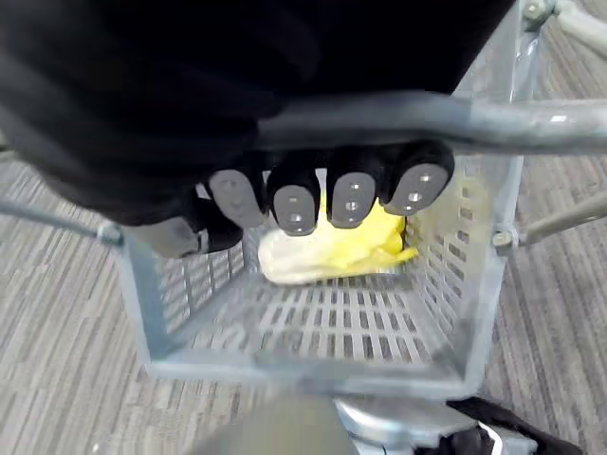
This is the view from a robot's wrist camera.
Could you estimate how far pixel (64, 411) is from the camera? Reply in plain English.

Estimated at 27.7 inches.

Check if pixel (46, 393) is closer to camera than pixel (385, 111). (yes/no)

No

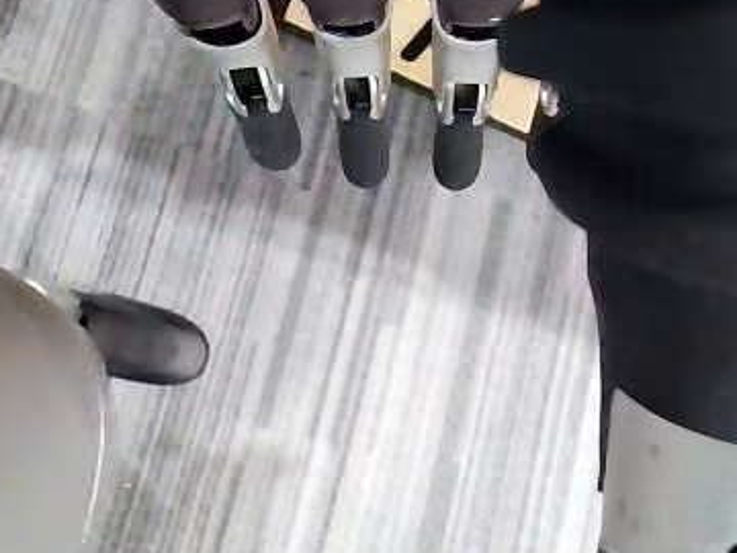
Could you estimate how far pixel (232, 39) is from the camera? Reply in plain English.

Estimated at 5.1 inches.

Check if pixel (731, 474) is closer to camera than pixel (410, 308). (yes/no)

Yes

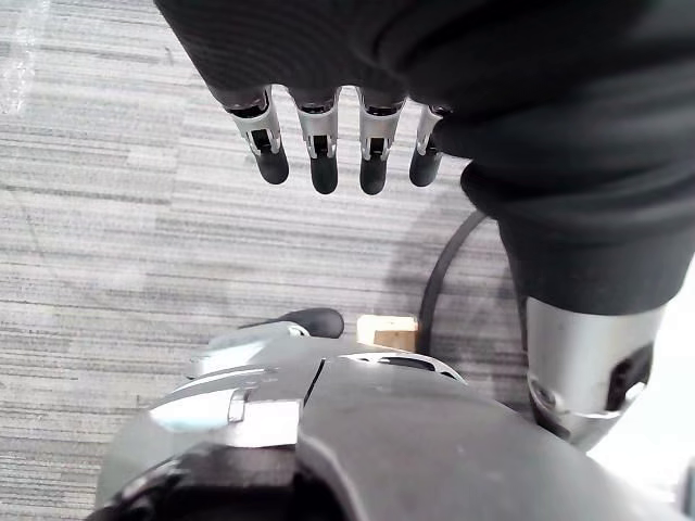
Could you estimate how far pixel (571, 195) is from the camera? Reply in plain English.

Estimated at 2.2 inches.

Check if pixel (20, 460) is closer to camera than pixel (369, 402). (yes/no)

No

